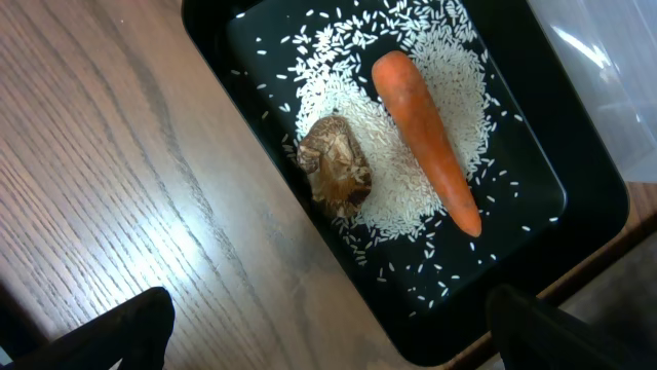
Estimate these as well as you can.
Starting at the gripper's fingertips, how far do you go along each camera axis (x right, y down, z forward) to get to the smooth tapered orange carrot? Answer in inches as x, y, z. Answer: (1.8, -3.8, 4.5)
